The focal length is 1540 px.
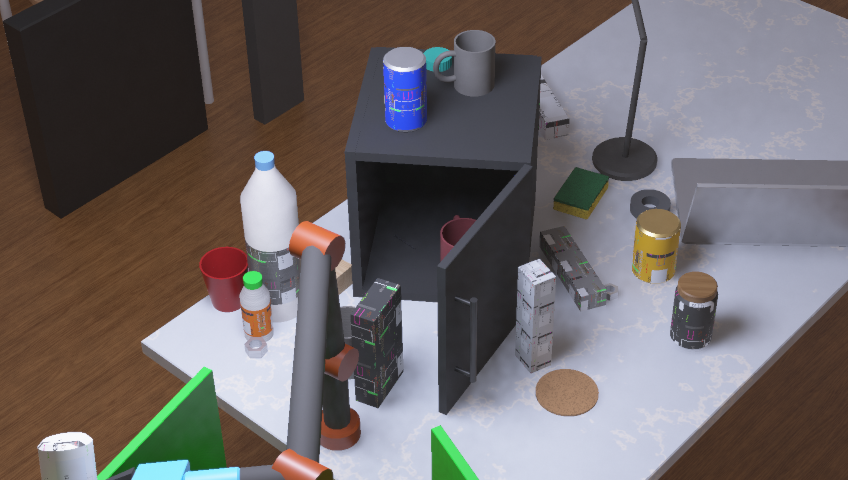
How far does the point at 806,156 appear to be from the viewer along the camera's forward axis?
2.861m

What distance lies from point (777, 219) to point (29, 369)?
169.4 centimetres

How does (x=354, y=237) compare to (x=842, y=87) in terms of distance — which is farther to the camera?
(x=842, y=87)

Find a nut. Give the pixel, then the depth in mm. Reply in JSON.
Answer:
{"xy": [256, 351], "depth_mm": 2469}

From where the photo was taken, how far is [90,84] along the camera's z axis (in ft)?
11.948

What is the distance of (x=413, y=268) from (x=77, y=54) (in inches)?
52.18

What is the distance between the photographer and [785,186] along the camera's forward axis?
2476 mm

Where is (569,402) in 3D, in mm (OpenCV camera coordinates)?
(226, 252, 2392)

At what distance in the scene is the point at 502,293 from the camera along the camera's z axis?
95.26 inches

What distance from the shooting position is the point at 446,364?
90.75 inches

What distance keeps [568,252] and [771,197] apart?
0.350m

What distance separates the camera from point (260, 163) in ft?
7.752

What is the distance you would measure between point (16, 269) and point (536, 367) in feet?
5.417

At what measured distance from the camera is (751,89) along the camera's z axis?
3025 mm

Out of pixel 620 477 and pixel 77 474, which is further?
pixel 620 477

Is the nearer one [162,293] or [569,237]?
[569,237]

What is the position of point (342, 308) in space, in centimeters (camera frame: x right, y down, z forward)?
(-12.8, 10.8, 242.1)

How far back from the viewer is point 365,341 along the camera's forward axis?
7.568 feet
